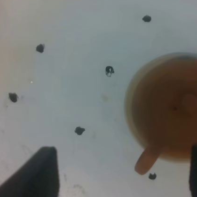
### teleop check: sideways distance from claw to the squat reddish-brown clay teapot near column 182, row 107, in cm?
Best guess: 5.3 cm to the right.

### Give the depth of the squat reddish-brown clay teapot near column 182, row 107 relative to the camera. Answer in cm.
22.5 cm.

